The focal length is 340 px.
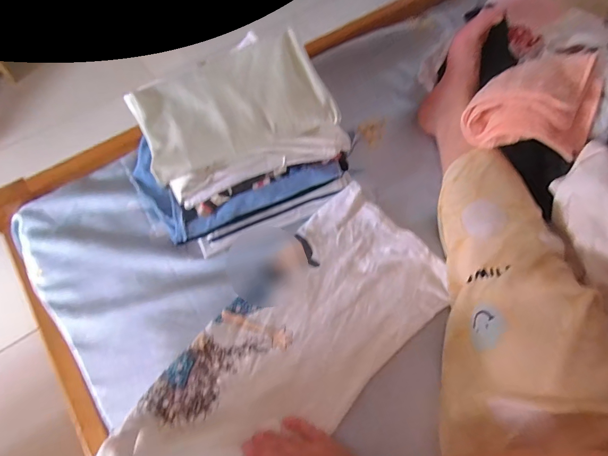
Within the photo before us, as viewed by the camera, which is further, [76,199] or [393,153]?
[393,153]

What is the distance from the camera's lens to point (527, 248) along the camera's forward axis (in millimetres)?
433

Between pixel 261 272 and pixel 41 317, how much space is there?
0.324 meters

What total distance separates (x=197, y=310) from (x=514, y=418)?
0.411 m

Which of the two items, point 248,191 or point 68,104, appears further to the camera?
point 68,104

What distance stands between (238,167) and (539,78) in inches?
17.16

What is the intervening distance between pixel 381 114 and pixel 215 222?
396 millimetres

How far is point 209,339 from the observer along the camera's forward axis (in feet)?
1.566

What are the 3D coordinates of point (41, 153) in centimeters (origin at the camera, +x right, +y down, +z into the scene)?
(-99.5, -28.1, 129.9)

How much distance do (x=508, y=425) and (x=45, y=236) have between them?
66.8 centimetres

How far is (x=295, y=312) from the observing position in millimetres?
499

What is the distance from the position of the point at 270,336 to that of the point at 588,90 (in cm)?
57.7

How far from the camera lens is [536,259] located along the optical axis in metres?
0.425

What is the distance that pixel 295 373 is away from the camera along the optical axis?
0.468 m

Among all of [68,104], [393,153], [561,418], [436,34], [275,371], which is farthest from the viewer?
[68,104]

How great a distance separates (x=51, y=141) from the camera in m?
1.336

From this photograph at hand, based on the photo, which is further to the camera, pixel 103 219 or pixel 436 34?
pixel 436 34

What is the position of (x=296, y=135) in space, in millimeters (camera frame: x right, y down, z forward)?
(-9, -121, 446)

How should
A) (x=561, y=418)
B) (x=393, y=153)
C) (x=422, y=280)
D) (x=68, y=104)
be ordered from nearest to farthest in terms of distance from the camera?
(x=561, y=418) < (x=422, y=280) < (x=393, y=153) < (x=68, y=104)

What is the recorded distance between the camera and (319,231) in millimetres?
549

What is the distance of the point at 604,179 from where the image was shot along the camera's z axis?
1.430 feet

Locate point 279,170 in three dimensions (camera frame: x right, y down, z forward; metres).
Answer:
(-0.034, -0.080, 0.479)

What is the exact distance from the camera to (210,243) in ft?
1.658
